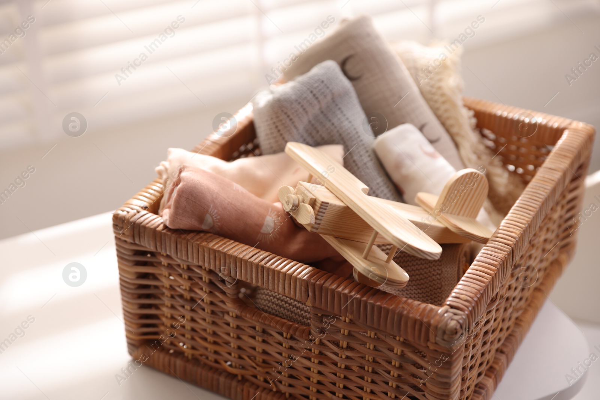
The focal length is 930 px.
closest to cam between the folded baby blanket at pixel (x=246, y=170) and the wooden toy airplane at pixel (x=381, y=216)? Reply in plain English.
For the folded baby blanket at pixel (x=246, y=170) versus the wooden toy airplane at pixel (x=381, y=216), closer to the camera is the wooden toy airplane.
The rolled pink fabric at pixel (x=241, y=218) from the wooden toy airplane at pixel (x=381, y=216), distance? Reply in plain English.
The straight-line distance between the rolled pink fabric at pixel (x=241, y=218) and the wooden toy airplane at pixel (x=381, y=216) is 119 mm.
